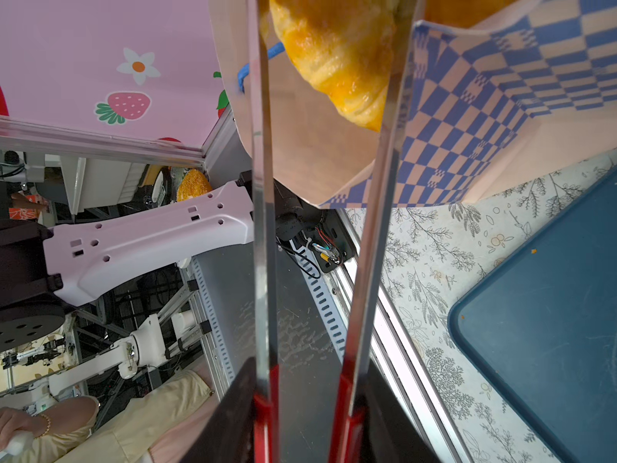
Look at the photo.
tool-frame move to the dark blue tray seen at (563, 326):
right by 25.8 cm, then down by 10.7 cm, then forward by 12.9 cm
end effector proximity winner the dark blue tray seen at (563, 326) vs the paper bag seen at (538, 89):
the paper bag
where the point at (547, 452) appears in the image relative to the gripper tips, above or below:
below
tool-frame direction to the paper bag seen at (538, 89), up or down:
up
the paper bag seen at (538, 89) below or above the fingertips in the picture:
above
